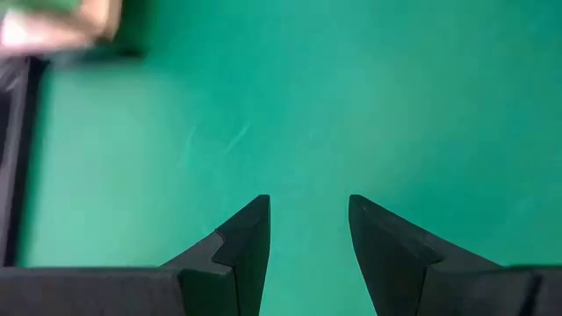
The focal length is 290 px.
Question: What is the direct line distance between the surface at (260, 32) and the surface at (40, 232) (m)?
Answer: Around 0.373m, point to point.

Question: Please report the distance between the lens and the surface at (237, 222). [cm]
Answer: Roughly 8.0cm from the viewpoint.

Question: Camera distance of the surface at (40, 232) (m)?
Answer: Its depth is about 0.361m.

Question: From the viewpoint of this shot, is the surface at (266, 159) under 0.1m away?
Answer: No

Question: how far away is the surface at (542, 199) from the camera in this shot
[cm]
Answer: Approximately 16.3cm.

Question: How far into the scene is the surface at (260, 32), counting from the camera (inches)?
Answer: That's 9.8in.

